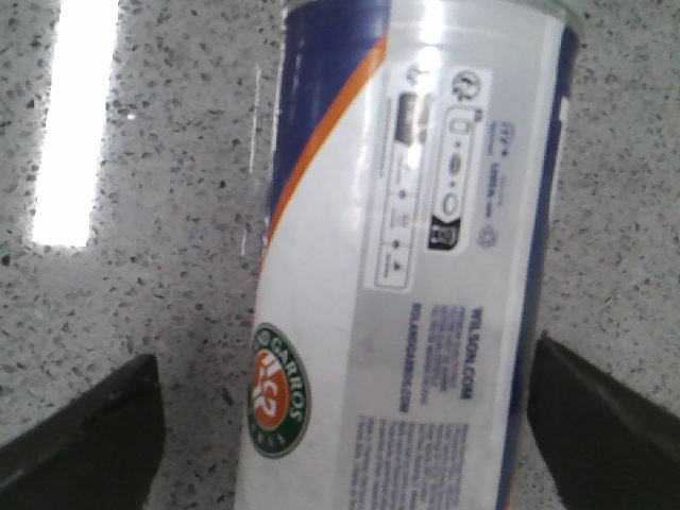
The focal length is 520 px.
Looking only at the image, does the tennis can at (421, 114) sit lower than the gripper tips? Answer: no
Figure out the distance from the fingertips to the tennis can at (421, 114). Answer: 62 mm
